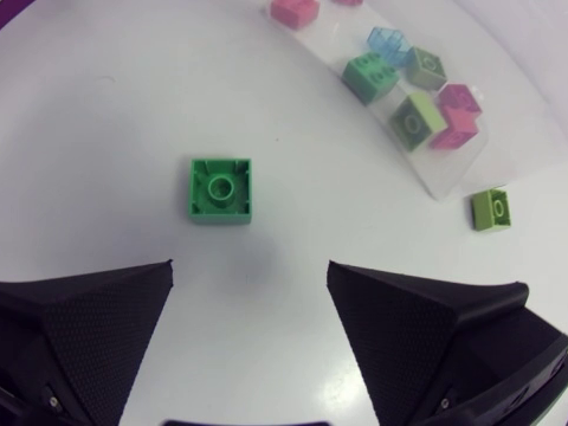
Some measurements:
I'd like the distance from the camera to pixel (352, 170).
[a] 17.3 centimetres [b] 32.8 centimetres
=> [a]
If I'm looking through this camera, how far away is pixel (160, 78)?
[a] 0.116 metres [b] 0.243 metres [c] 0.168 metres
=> [c]
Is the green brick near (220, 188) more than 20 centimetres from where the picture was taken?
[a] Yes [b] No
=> [b]
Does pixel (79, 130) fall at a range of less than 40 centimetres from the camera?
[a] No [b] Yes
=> [b]
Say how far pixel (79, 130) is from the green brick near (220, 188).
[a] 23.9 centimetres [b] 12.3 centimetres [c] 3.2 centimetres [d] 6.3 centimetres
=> [b]
